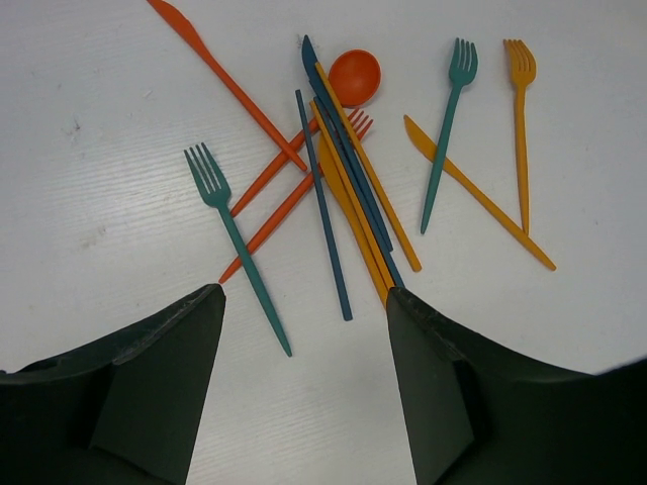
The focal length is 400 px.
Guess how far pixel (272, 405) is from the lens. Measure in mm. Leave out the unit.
314
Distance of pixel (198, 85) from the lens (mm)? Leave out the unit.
315
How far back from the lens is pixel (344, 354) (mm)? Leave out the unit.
323
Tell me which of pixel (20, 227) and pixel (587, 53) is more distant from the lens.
pixel (587, 53)
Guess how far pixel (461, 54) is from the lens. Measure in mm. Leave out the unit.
339
